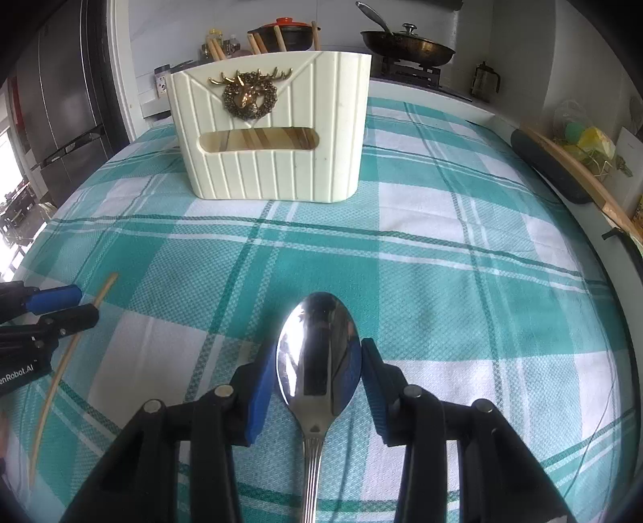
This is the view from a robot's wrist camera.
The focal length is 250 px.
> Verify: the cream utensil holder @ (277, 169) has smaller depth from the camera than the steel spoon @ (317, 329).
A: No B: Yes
A
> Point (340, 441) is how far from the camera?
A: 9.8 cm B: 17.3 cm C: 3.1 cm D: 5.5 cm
A
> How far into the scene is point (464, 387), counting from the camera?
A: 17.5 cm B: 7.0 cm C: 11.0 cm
C
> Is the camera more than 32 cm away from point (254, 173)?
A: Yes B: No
B
